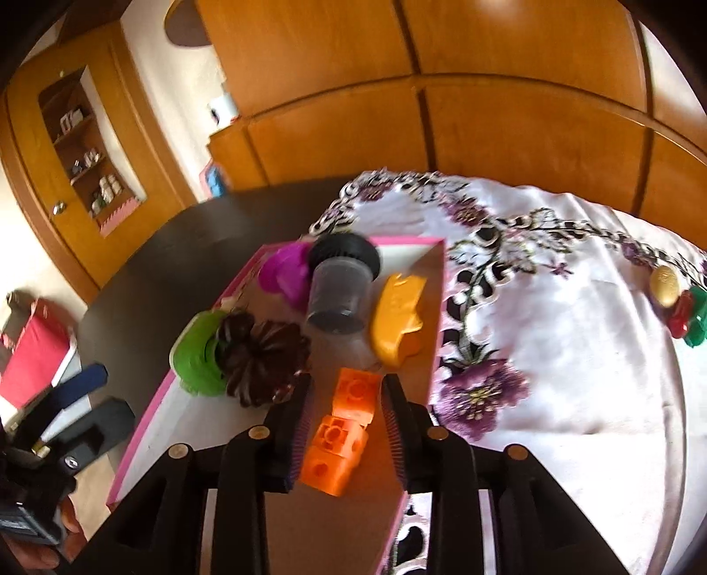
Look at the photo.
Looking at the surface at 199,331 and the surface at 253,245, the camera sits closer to the surface at 199,331.
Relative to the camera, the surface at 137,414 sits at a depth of 20.2cm.
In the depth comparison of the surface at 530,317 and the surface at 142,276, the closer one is the surface at 530,317.
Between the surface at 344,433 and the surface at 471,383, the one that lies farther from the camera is the surface at 471,383.
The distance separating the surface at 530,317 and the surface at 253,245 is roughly 33.8cm.
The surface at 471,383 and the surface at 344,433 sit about 8.4cm from each other.
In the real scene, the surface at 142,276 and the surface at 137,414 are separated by 37.3cm, point to point.
